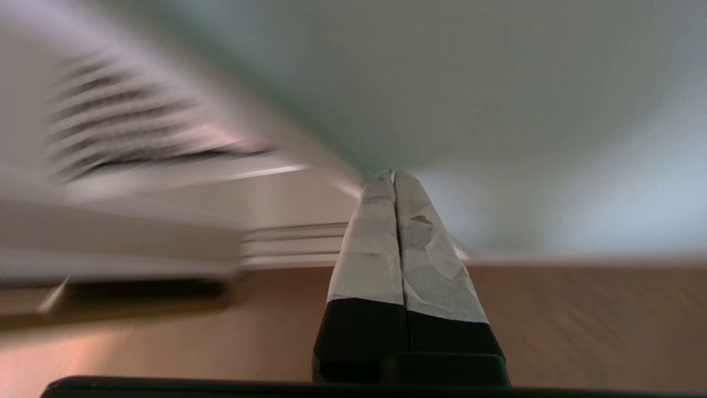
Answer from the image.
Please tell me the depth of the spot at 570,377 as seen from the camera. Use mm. 743
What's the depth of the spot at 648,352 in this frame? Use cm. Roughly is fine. 71
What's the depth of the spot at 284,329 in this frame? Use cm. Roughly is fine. 99
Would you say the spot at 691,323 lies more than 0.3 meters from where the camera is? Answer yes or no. Yes.
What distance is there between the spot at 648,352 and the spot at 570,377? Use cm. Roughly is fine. 16
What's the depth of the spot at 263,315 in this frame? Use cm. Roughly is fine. 102
